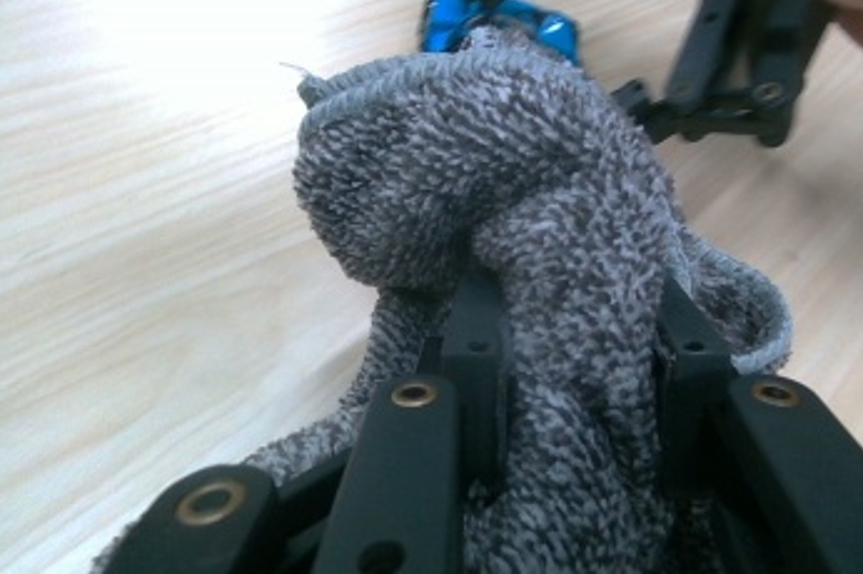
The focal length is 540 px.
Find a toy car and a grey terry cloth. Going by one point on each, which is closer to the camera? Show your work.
Toy car: at (455, 11), depth: about 21.8 cm
Grey terry cloth: at (475, 153), depth: about 8.6 cm
Depths: 8.6 < 21.8
Answer: grey terry cloth
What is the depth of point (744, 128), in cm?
15.1
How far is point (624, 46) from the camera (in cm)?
27.6
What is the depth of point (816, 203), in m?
0.25
